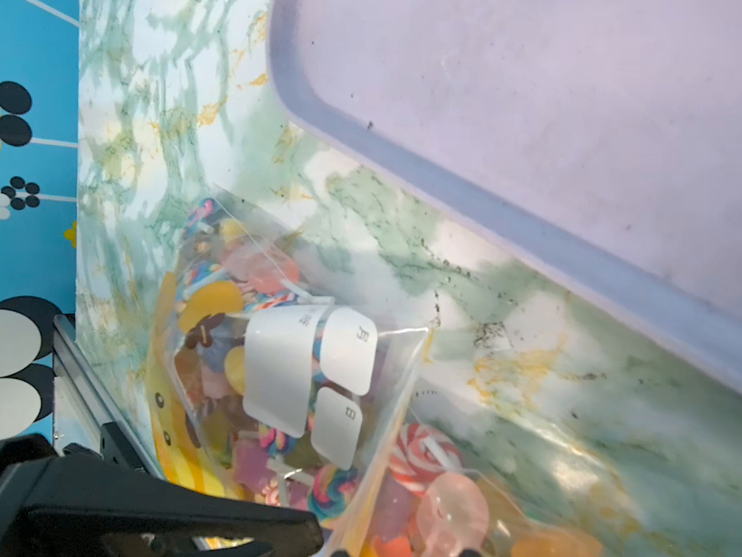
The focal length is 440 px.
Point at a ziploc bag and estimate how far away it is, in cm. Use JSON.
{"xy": [290, 372], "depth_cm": 16.2}
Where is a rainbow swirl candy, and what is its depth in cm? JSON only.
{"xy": [334, 490], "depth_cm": 15.6}
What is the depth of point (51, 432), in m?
0.566
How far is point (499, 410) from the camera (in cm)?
14.0
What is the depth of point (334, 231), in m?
0.187
